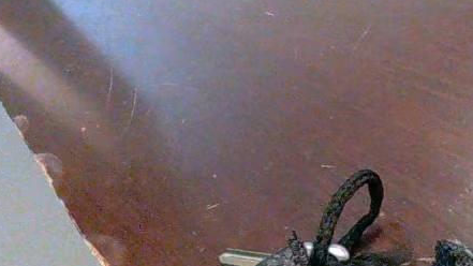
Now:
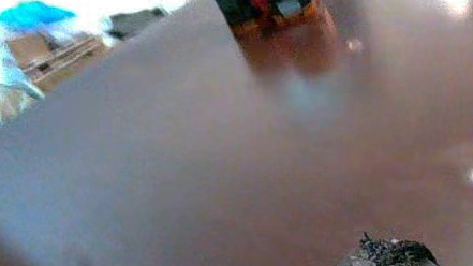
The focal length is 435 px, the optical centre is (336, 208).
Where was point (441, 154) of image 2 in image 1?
out of view
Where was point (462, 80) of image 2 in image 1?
out of view
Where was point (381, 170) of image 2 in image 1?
out of view
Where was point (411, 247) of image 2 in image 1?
on the gripper
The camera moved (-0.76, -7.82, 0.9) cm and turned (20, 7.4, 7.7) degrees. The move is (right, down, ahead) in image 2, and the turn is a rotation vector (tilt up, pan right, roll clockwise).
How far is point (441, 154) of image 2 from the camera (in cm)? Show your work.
Match in image 1: out of view, so can't triangulate
Depth by eye: about 24.3 cm
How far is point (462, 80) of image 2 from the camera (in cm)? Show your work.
Match in image 1: out of view, so can't triangulate
Depth by eye: about 29.3 cm
